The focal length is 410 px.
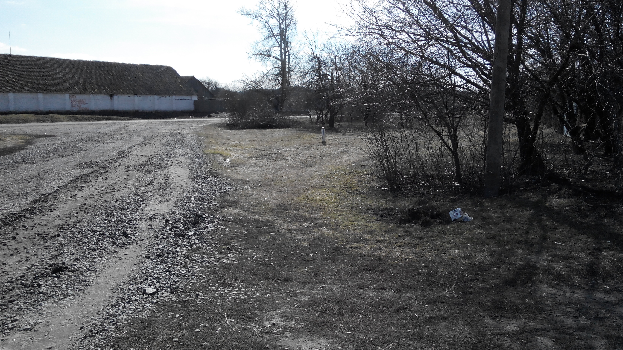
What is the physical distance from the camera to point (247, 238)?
5922 mm

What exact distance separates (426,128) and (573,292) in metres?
4.77

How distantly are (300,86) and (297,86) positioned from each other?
142cm

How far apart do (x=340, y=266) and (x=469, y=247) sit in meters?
1.75

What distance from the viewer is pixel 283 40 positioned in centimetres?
4197

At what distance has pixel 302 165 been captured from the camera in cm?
1323

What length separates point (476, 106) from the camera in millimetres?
7711

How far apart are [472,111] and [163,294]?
6349mm

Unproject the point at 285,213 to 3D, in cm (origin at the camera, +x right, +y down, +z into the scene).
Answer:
(-47, 69, 740)

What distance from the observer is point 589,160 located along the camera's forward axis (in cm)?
662

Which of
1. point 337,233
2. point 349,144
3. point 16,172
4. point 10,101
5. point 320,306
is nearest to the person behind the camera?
point 320,306

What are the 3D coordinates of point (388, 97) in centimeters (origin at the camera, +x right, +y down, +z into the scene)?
(149, -148, 793)

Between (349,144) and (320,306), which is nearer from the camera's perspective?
(320,306)

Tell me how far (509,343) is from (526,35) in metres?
6.11

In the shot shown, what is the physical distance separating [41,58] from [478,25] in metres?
46.9

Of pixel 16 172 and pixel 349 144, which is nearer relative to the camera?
pixel 16 172

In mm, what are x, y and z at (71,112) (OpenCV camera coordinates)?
(-22419, -5879, 38625)

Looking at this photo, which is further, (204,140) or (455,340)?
(204,140)

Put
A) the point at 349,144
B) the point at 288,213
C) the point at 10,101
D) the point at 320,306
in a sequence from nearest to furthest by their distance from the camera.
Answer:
the point at 320,306, the point at 288,213, the point at 349,144, the point at 10,101

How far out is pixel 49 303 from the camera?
3793 millimetres

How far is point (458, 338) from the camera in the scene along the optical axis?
3203 mm

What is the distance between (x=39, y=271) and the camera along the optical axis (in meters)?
4.45

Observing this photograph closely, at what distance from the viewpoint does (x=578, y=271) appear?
172 inches
